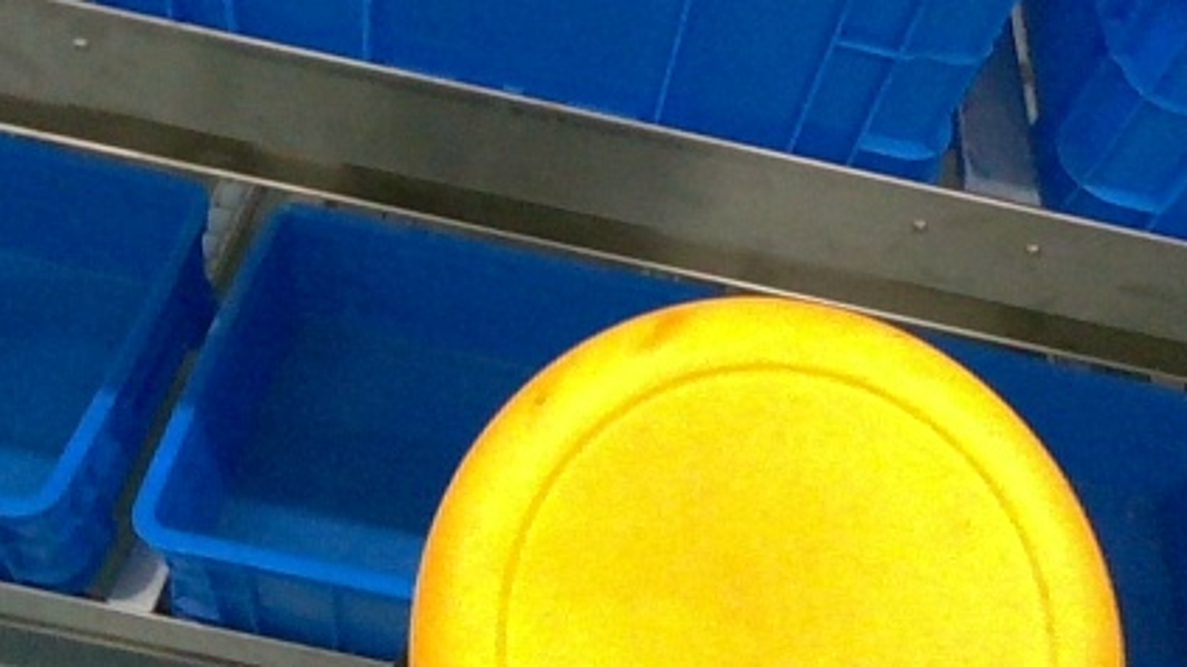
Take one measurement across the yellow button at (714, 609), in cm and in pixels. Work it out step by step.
Actual size ≈ 4.2 cm
Edge pixels: (412, 609), (1118, 609)
Apparent size = 1118 − 412 = 706 px
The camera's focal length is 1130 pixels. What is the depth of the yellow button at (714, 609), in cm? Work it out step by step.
Distance from the camera = focal length × actual size ÷ apparent size = 1130 × 4.2 ÷ 706 = 6.7 cm
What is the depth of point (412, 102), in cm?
50.1
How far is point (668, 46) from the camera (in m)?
0.475
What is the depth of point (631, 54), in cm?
48.3
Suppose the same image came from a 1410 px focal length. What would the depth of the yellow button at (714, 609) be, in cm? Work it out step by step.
Distance from the camera = focal length × actual size ÷ apparent size = 1410 × 4.2 ÷ 706 = 8.4 cm
